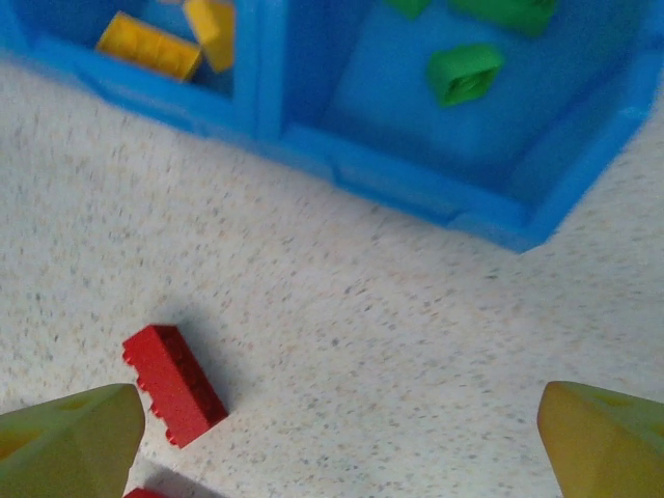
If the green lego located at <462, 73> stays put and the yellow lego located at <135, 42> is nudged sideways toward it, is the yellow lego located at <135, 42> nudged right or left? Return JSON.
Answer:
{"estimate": "right"}
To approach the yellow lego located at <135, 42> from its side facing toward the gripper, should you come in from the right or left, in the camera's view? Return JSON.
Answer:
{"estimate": "right"}
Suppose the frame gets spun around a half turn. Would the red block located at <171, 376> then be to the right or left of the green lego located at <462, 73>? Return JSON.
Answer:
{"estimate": "right"}
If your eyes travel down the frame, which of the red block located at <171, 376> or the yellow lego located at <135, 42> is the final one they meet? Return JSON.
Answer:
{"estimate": "the red block"}
